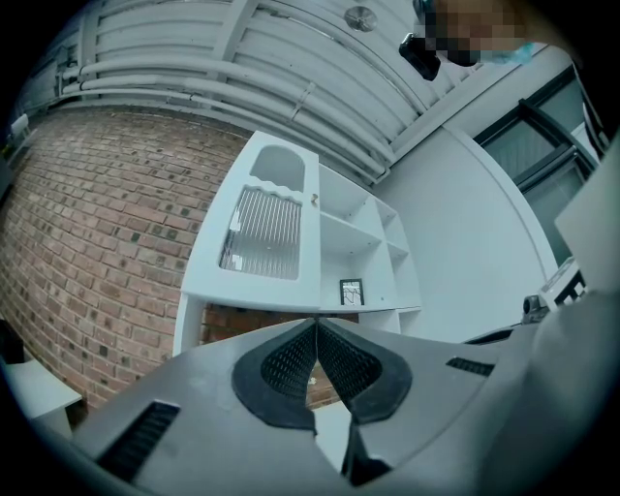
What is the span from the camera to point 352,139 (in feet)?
4.092

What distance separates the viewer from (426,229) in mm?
1048

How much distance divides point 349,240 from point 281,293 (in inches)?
18.21

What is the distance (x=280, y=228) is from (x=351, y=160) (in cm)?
132.5

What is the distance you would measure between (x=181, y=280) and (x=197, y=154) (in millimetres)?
737

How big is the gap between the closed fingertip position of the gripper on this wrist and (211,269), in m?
0.244

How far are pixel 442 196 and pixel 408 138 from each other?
0.782 metres

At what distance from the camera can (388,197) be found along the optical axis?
1.460m

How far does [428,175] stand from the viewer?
1.087 m

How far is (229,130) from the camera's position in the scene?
33.99 inches

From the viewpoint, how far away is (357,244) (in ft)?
2.321

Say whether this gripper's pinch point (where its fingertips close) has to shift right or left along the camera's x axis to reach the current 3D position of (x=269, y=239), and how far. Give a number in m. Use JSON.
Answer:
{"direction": "left", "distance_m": 0.108}

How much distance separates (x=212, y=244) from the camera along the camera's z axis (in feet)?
0.877

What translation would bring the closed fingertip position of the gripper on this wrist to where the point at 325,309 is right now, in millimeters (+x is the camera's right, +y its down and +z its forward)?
(26, 104, 239)

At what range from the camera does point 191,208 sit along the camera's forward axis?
54.1cm

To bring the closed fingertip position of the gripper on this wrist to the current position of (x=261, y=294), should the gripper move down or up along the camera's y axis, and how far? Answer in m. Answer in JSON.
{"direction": "down", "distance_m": 0.042}

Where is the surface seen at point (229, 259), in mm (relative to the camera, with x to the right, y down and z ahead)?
(-171, 25, 280)

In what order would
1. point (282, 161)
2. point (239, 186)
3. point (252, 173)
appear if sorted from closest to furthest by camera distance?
1. point (239, 186)
2. point (252, 173)
3. point (282, 161)

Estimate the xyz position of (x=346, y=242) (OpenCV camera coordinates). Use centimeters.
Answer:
(16.6, -2.1, 68.5)

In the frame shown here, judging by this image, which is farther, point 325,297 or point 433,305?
point 433,305

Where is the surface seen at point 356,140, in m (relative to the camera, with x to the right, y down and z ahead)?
(0.463, -1.104, 1.289)

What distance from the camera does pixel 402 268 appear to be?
2.656 feet

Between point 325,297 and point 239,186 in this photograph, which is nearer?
point 239,186

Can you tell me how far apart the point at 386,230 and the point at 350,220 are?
298mm

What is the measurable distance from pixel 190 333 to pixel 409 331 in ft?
3.118

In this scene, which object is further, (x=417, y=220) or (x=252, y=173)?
(x=417, y=220)

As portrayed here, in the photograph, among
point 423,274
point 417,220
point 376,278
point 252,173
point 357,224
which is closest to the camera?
point 252,173
